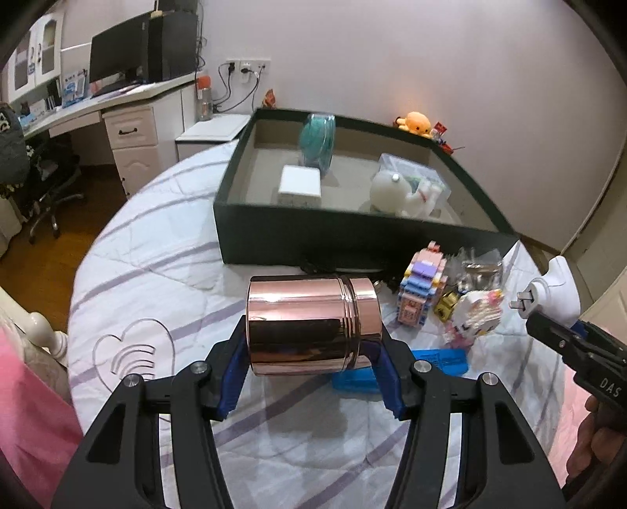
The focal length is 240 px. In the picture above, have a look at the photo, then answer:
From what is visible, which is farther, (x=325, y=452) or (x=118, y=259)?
(x=118, y=259)

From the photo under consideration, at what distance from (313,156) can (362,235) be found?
0.141 m

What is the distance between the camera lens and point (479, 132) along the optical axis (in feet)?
3.670

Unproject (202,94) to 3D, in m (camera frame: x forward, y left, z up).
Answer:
(0.969, 0.558, 0.865)

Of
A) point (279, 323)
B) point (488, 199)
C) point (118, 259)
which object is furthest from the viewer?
point (488, 199)

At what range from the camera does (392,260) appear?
184 millimetres

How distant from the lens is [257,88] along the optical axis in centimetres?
107.6

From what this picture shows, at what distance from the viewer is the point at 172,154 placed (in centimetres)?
95.4

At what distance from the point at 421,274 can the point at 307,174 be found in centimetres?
14.7

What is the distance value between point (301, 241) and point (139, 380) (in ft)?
0.414

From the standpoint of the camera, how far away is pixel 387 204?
22.1 cm

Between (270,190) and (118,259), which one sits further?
(270,190)

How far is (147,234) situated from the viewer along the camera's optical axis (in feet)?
0.578

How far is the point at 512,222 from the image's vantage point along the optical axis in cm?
159.2

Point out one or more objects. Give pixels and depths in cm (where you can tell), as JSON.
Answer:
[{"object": "dark open box", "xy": [353, 243], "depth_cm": 16.5}, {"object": "blue case", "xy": [443, 362]}]

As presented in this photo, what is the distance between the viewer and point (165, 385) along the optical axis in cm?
6.5

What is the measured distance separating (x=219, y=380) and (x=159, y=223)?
173 mm

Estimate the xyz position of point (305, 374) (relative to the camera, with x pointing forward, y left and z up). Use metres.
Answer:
(0.097, 0.001, -0.051)
